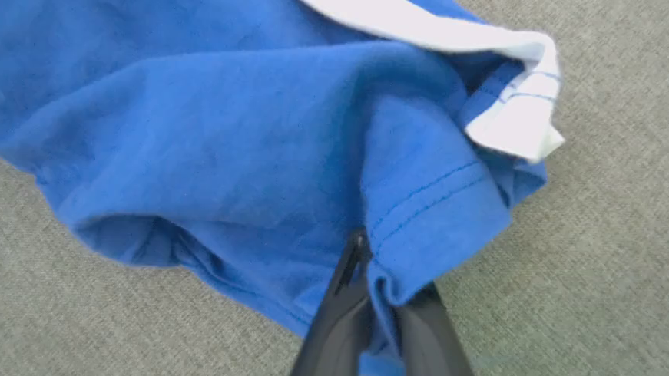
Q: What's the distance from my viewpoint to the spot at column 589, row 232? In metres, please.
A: 0.125 metres.
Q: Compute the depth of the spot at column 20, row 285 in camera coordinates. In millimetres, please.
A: 149 millimetres.
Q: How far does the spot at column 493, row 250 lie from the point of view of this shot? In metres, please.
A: 0.128 metres.
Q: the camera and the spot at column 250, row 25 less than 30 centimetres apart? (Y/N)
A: Y.
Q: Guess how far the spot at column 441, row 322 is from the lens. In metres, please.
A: 0.068 metres.
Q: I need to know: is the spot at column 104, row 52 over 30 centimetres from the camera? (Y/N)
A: N.
